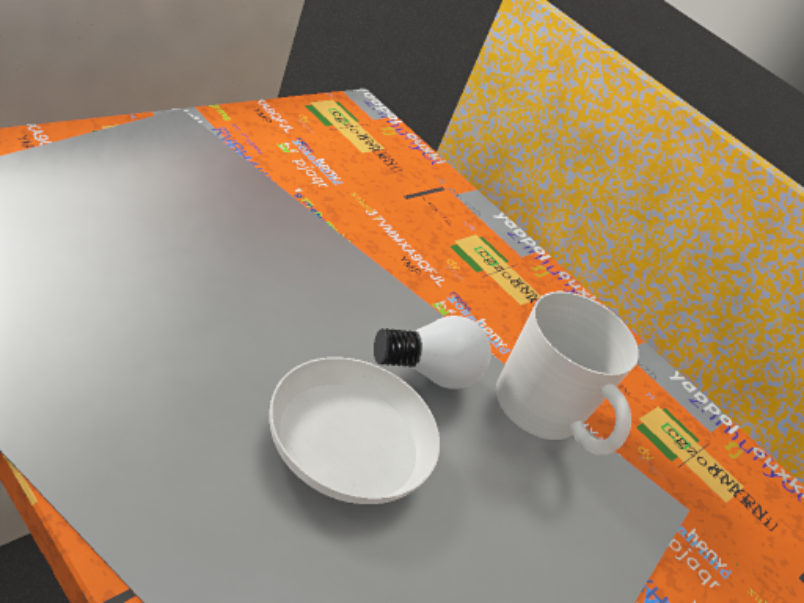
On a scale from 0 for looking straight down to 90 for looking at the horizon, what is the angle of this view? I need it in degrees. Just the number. 52
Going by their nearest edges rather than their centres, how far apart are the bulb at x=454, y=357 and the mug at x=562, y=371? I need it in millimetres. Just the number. 15
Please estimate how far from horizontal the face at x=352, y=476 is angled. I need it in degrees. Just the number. 0
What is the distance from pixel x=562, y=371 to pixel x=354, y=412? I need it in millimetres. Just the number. 141
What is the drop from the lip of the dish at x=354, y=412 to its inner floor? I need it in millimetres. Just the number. 17
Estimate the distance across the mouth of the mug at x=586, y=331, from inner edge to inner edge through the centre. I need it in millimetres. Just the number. 77
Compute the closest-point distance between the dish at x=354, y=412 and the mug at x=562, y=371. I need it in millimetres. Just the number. 74
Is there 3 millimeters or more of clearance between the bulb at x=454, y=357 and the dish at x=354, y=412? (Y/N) Y
